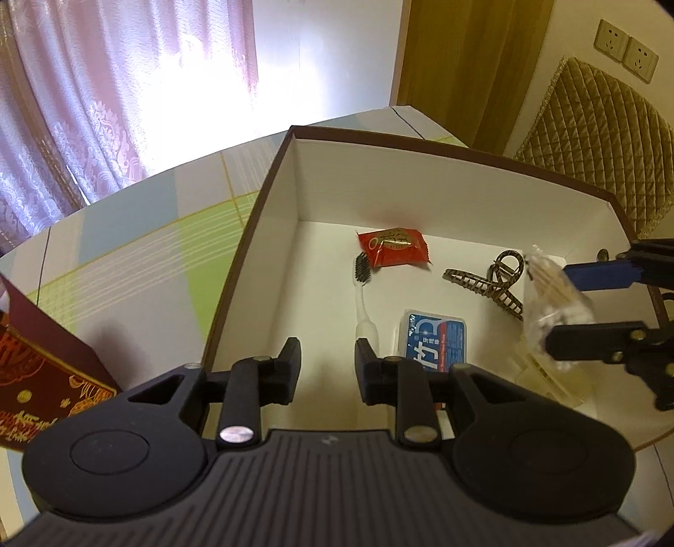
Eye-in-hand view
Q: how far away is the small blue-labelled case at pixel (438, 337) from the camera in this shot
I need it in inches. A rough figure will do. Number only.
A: 9
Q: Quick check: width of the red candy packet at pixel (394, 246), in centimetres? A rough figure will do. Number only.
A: 4
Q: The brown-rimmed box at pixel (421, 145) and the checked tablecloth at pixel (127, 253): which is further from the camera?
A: checked tablecloth
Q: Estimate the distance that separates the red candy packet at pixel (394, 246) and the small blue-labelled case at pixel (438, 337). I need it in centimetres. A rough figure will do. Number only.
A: 10
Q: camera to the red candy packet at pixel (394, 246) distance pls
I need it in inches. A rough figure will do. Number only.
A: 11
